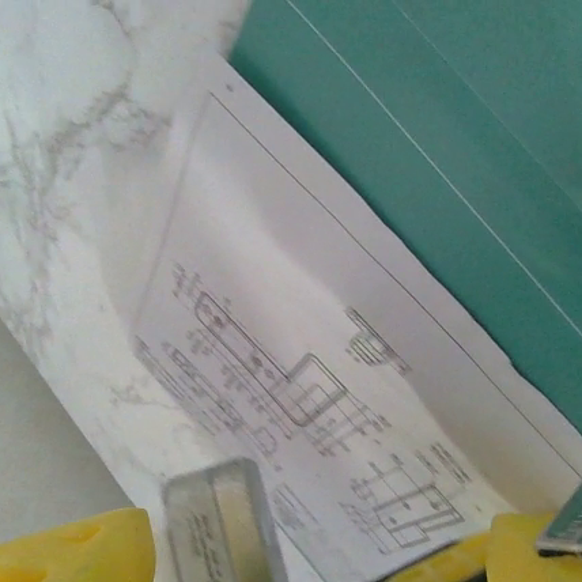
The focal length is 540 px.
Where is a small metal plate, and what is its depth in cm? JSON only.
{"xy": [223, 543], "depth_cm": 14.0}
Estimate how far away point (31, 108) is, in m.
0.26
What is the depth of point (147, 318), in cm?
29.3
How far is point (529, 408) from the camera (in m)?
0.15
